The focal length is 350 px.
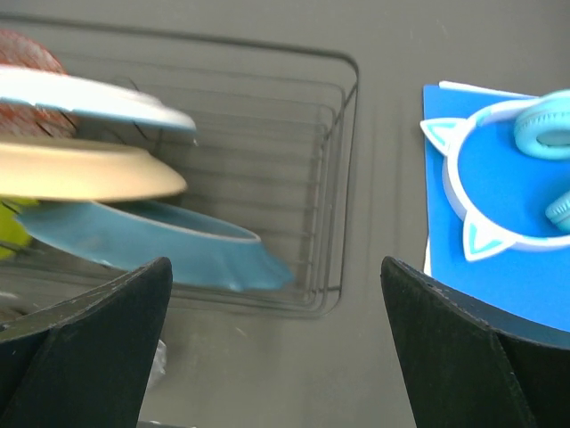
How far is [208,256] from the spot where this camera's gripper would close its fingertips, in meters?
0.08

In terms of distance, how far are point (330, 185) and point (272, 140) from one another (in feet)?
0.30

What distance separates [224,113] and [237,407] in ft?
1.09

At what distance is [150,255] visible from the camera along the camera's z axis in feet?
0.69

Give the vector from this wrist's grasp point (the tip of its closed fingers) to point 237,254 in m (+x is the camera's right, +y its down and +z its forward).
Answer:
(-0.028, 0.005, 0.083)

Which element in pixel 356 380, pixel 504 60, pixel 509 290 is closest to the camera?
pixel 356 380

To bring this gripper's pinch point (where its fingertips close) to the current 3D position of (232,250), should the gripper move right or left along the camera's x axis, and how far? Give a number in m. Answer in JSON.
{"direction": "left", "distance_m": 0.031}

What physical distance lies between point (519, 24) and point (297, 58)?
0.33 metres

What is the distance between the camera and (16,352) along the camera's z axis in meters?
0.06

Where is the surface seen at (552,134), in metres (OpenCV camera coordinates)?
(0.300, -0.093, 0.386)

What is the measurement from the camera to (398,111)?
446mm

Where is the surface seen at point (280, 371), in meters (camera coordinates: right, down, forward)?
(-0.005, 0.153, 0.344)

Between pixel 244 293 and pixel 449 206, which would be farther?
pixel 449 206

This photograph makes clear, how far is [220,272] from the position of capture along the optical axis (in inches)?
8.55

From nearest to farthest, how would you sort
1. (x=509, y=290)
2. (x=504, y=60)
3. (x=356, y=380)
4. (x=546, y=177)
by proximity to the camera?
(x=356, y=380) < (x=509, y=290) < (x=546, y=177) < (x=504, y=60)

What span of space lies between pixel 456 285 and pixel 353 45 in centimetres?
34.1

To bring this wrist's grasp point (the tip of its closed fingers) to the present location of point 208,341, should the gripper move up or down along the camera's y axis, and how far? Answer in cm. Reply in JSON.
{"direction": "down", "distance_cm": 10.6}

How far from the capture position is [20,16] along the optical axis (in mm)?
477

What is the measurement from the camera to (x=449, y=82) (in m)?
0.46

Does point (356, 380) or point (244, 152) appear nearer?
point (356, 380)

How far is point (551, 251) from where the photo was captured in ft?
1.26

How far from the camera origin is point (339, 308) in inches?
14.38

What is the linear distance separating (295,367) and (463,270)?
20.7 centimetres

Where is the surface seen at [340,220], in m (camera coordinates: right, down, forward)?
(0.063, 0.004, 0.397)

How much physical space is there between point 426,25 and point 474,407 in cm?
55.0

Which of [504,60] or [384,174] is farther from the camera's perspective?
[504,60]

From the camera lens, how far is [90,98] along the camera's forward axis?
0.23 meters
